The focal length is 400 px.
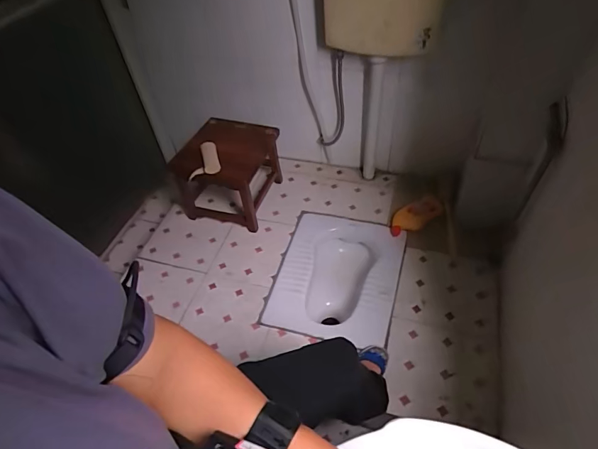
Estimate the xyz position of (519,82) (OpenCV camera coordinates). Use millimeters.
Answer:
(652, -419, 1171)

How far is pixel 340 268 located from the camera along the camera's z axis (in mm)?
1543

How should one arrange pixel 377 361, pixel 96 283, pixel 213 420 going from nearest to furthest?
1. pixel 96 283
2. pixel 213 420
3. pixel 377 361

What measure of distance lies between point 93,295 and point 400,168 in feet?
4.913

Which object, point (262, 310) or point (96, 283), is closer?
point (96, 283)

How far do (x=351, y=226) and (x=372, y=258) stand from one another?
15.1 centimetres

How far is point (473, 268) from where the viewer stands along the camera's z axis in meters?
1.365

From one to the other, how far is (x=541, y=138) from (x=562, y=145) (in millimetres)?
77

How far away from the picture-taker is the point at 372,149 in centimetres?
162.0

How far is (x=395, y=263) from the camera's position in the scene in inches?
55.57

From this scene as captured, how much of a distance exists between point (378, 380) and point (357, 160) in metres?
0.953

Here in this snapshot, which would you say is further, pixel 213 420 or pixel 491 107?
pixel 491 107

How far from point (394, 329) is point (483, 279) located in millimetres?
357

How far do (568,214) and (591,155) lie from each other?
203 millimetres

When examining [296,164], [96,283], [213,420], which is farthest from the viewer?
[296,164]

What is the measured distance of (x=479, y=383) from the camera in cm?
115.0

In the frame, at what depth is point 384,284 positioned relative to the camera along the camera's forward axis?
1375mm

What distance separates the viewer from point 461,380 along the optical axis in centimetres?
116.0

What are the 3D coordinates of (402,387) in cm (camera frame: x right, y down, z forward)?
(30.2, 47.5, 115.6)

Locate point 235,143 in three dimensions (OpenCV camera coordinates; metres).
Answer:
(-0.226, -0.288, 1.417)

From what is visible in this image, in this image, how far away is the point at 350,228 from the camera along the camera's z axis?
155.8 centimetres

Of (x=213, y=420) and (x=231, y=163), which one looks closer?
(x=213, y=420)

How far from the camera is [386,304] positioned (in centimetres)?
133.0
